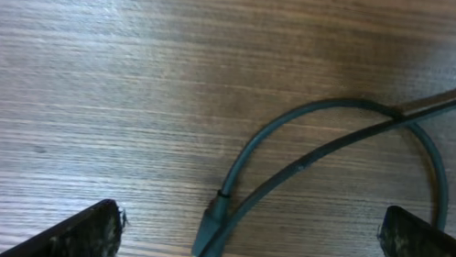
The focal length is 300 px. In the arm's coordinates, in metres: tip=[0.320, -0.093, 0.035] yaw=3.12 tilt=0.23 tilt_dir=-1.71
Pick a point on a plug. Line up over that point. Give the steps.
Plug: at (214, 217)
Going straight down, the gripper lands at: (250, 162)
Gap right in the picture ≈ -0.017 m
Gap up in the picture ≈ -0.028 m
Picture right, in the arm's axes = (cos(yaw), sin(yaw)) = (cos(3.12), sin(3.12)) = (-1.000, 0.022)
Picture up, in the arm's axes = (-sin(yaw), cos(yaw)) = (-0.022, -1.000)
Move = gap right × picture right + gap up × picture up = -0.017 × (-1.000, 0.022) + (-0.028) × (-0.022, -1.000) = (0.018, 0.028) m
Target = tip + move = (0.320, -0.093) + (0.018, 0.028) = (0.338, -0.065) m
Distance to move = √(0.018² + 0.028²) = 0.033 m
Lined up already (within 0.02 m)? 0.033 ≥ 0.02, so no
